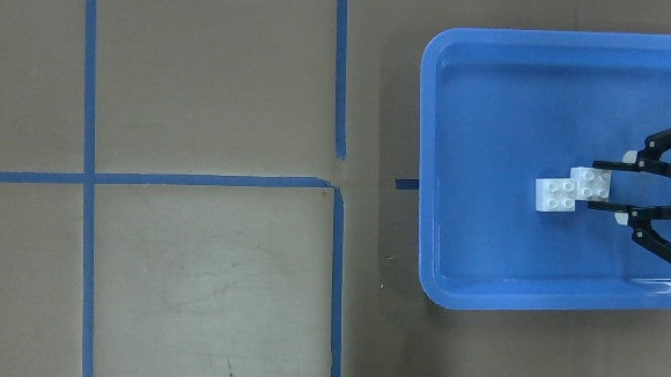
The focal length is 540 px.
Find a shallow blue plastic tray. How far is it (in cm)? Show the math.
Pixel: (522, 106)
Opposite edges: (572, 32), (572, 308)
Span in the image = 308 - 32 = 276 px
Real span ≈ 26.3 cm
Distance = focal length × real span / span in the image = 540 × 26.3 / 276 = 51.5 cm
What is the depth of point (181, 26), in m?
0.519
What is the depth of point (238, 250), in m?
0.527
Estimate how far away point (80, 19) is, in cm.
51.4
